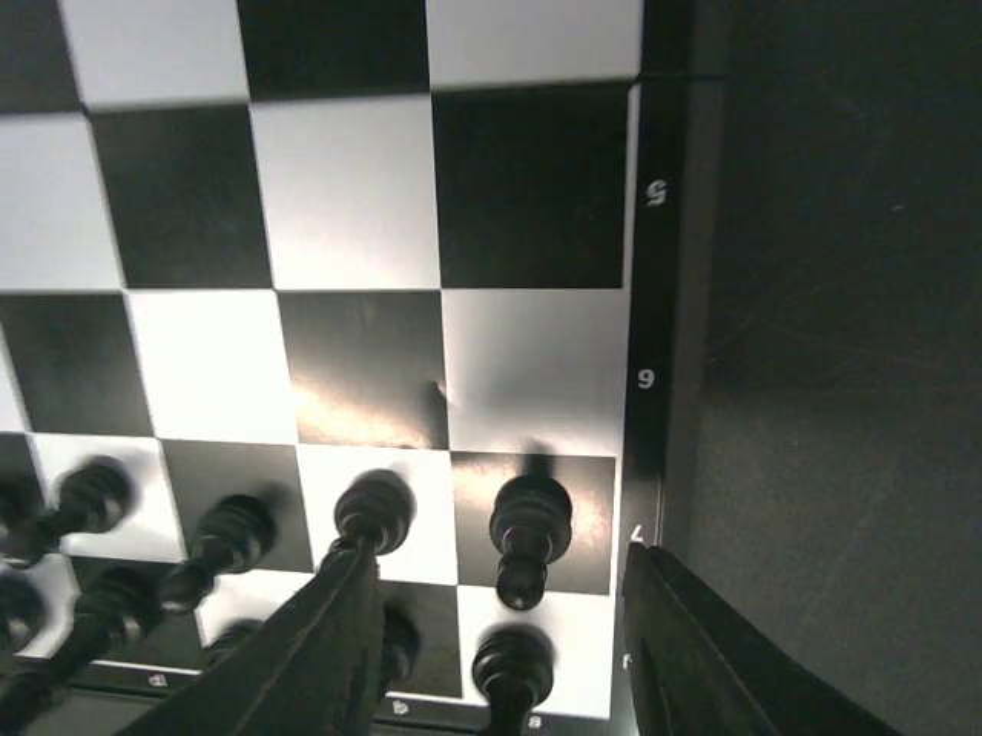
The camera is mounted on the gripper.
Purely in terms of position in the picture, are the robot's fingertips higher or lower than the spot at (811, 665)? Higher.
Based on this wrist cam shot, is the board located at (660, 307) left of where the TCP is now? No.
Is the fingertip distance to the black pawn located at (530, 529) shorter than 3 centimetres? Yes.
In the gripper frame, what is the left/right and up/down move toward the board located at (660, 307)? Right by 2.7 centimetres; up by 3.7 centimetres.
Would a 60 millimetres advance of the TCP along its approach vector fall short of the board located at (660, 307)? No.
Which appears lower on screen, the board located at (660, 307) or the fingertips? The fingertips.
